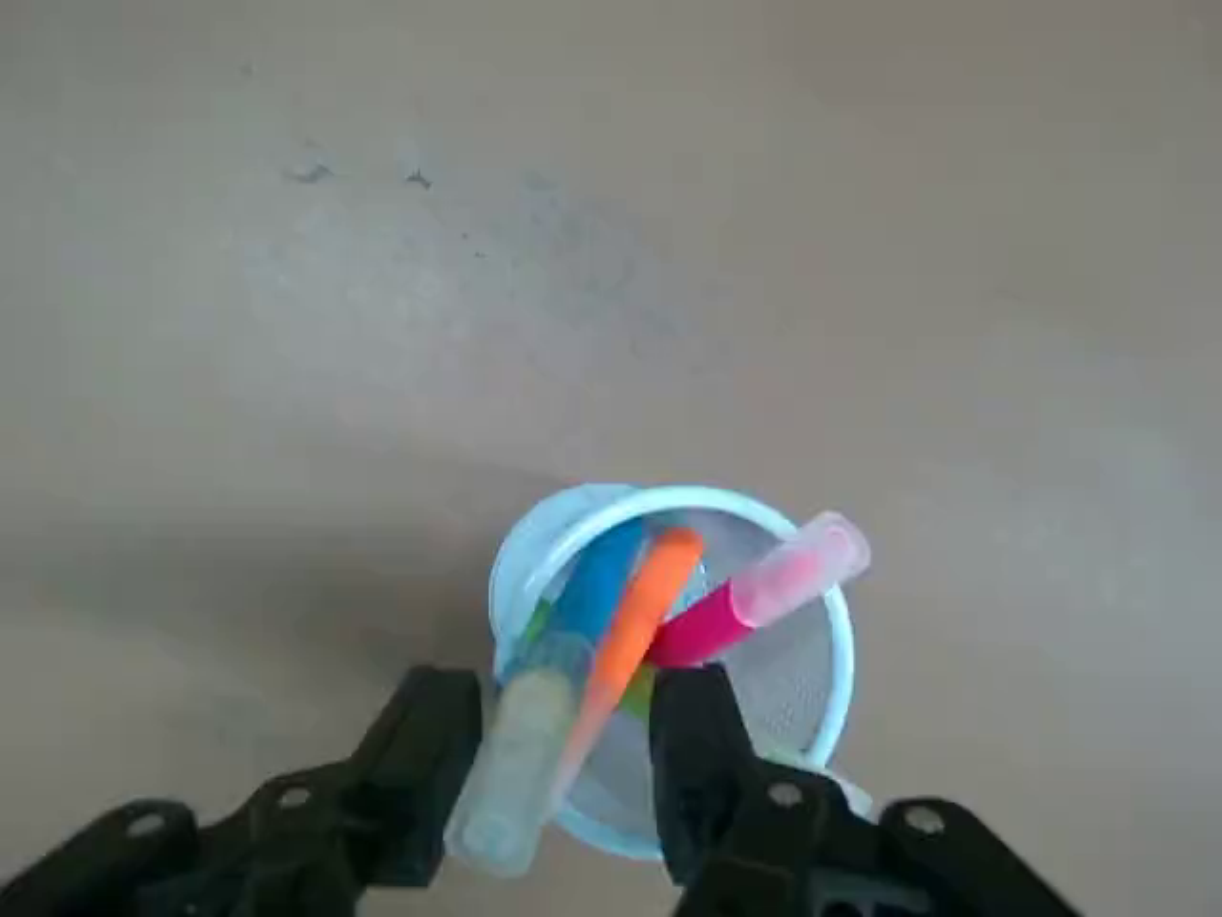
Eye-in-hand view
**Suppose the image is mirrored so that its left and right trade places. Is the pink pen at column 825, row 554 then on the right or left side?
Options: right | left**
left

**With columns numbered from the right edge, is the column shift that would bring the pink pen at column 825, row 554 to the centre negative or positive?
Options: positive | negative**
positive

